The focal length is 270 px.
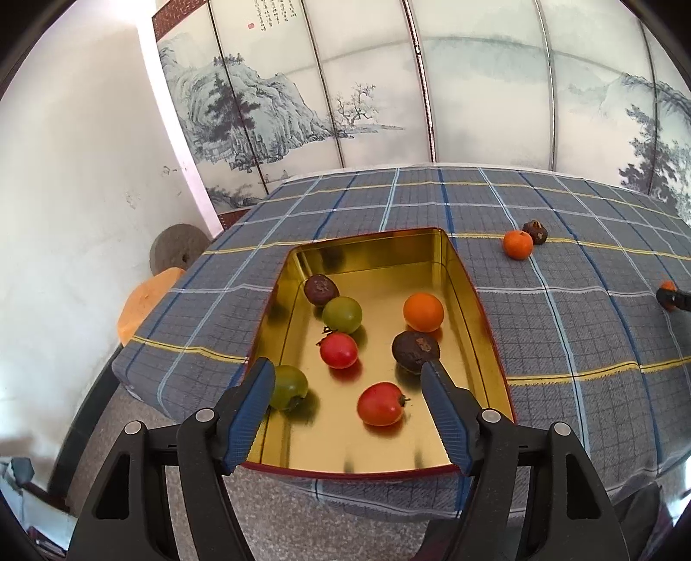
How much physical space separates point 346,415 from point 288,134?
134.5 centimetres

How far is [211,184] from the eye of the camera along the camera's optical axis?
1.470m

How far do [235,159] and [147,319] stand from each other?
1.306m

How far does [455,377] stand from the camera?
193 mm

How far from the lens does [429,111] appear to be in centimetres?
75.4

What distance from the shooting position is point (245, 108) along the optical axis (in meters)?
1.072

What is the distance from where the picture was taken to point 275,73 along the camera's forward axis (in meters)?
0.918

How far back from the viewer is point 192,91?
39.58 inches

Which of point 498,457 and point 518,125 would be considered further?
point 518,125

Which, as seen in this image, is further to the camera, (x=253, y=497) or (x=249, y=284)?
(x=253, y=497)

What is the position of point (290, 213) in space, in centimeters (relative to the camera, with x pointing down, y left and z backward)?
(-15.8, 11.2, -51.1)

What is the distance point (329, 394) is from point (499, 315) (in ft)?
0.574

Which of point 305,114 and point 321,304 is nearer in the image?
point 321,304

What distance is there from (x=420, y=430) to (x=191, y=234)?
5.689 feet

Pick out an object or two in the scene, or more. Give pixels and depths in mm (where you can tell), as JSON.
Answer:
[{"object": "orange stool", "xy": [145, 302], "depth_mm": 708}, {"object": "white wall", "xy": [78, 173]}, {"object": "dark passion fruit", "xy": [536, 231], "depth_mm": 285}, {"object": "gold tin tray", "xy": [471, 298], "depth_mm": 200}, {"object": "painted folding screen", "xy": [389, 86], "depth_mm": 780}, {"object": "round stone", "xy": [175, 253], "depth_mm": 1362}]

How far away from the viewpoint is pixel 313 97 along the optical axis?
3.247 ft

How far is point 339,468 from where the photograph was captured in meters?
0.160

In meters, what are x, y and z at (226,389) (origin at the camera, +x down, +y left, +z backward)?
(0.094, 0.117, -0.227)
